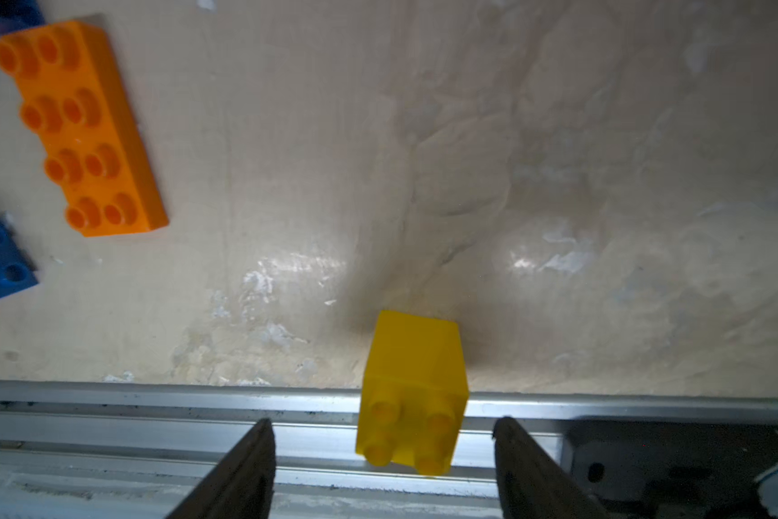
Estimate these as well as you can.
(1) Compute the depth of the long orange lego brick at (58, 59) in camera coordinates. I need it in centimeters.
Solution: 9.8 centimeters.
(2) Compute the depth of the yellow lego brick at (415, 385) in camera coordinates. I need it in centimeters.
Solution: 9.0 centimeters.
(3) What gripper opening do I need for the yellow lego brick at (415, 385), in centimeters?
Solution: 3.1 centimeters.
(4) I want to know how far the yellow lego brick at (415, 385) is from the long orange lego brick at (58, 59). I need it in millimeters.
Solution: 149 millimeters.
